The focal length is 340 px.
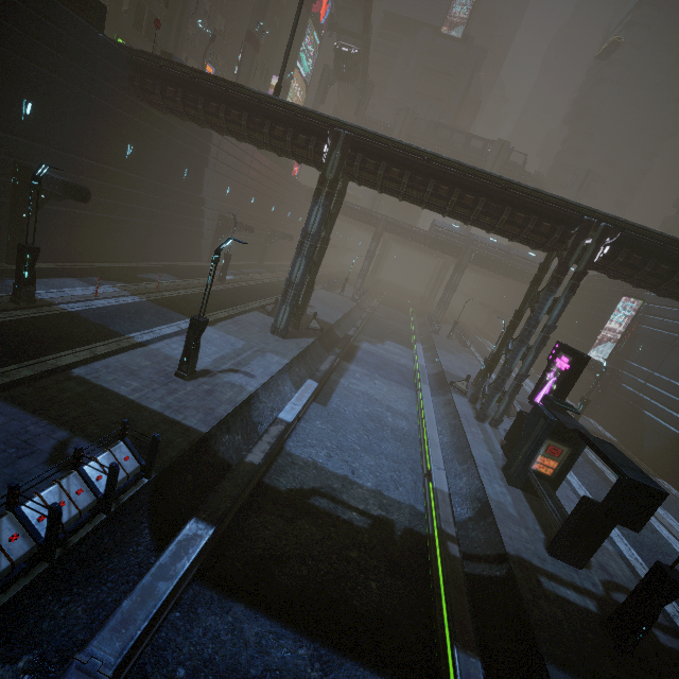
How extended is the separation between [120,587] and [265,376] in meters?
9.46

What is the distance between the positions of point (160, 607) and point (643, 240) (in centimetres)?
2233

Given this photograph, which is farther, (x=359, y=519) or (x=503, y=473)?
(x=503, y=473)

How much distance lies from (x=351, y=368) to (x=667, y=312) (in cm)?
2606

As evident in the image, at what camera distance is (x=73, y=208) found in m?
19.3

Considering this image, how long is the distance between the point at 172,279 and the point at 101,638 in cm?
2252

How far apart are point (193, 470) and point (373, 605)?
236 inches

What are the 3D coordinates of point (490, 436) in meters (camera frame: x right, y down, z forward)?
(8.26, 5.30, 18.55)

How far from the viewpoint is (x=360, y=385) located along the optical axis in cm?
2156

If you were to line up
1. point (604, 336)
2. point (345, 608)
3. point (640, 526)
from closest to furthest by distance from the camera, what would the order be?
point (345, 608)
point (640, 526)
point (604, 336)

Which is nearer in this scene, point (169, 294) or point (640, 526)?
point (640, 526)

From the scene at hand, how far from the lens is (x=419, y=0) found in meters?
66.7

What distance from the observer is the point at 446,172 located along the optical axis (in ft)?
55.5

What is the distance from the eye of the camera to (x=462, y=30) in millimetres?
66875

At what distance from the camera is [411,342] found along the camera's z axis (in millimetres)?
38938

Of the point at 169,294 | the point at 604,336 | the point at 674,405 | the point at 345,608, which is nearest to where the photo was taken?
the point at 345,608

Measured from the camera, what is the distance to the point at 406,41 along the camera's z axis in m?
69.3

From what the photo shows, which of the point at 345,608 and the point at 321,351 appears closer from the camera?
the point at 345,608

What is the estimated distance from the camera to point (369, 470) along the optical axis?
13.7m

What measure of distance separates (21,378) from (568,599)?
55.6 ft

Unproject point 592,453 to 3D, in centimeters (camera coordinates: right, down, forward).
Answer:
(1647, 742, 2209)

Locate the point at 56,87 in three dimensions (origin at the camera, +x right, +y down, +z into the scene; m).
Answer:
(-13.35, -11.90, 16.03)

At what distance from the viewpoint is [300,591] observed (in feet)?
27.0
